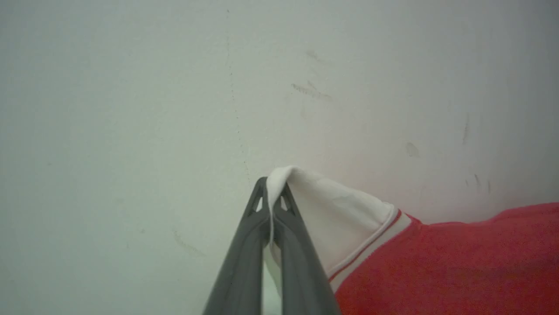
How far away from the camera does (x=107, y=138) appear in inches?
5.69

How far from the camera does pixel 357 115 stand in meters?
0.160

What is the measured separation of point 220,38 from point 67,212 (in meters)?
0.167

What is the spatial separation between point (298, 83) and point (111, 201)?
15.8cm

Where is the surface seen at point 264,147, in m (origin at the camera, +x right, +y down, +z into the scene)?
(-0.009, -0.003, 0.156)

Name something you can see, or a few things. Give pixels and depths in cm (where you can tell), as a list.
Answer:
- white short sleeve (332, 215)
- pale scuffed wall (131, 87): 14.1 cm
- red-and-white striped band (371, 245)

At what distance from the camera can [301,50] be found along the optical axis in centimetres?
15.2

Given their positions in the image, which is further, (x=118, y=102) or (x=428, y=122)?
(x=428, y=122)

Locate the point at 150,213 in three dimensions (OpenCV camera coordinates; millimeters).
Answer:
(-93, 46, 156)

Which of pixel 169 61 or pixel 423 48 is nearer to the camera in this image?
pixel 169 61

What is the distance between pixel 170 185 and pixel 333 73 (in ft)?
0.468

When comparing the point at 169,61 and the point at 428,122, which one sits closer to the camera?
the point at 169,61

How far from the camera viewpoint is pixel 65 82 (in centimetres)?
13.5

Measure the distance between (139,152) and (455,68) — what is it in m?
0.250

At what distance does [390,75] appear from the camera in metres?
0.160

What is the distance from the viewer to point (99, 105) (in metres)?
0.140

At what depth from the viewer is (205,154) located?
153mm

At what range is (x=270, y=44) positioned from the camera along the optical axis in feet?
0.488
